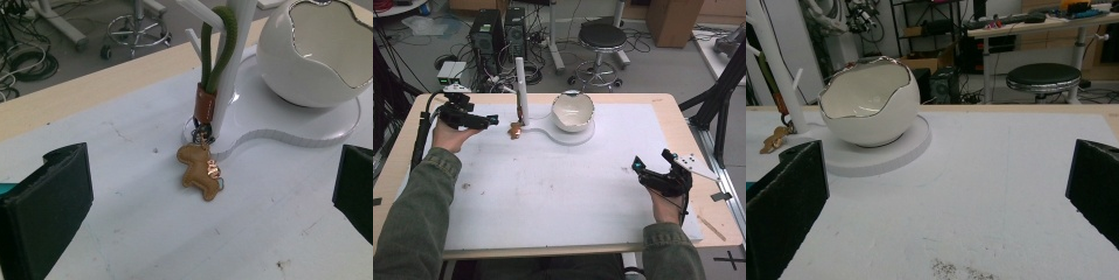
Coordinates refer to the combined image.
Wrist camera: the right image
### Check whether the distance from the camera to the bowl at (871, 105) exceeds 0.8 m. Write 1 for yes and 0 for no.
0

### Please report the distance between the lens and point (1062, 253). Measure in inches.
7.7

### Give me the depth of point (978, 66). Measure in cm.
281.2

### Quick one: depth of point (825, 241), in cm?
22.8

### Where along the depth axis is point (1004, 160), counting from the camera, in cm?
30.6

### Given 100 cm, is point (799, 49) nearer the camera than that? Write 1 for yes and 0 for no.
0

